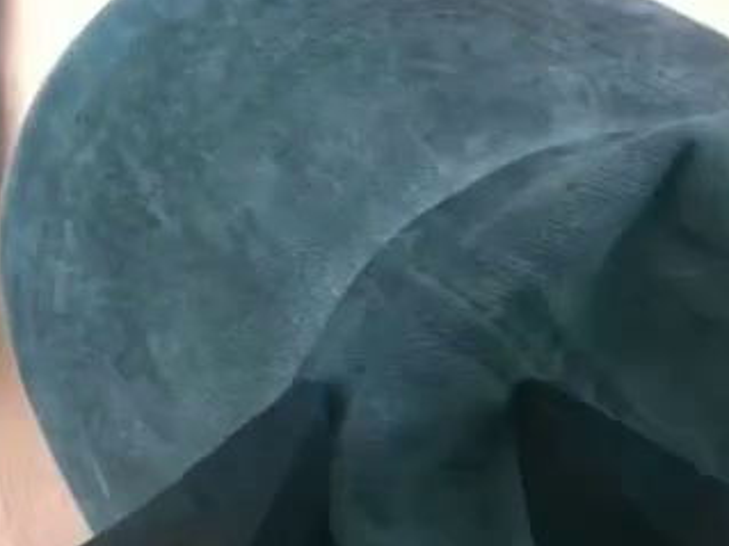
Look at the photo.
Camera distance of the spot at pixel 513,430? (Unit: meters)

0.106 meters.

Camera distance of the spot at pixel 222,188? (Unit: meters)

0.128 meters.

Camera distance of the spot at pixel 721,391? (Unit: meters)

0.106 meters.

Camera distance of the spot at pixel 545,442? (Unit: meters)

0.092 meters.

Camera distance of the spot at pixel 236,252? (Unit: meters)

0.124 meters.

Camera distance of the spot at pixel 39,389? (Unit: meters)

0.141 meters.

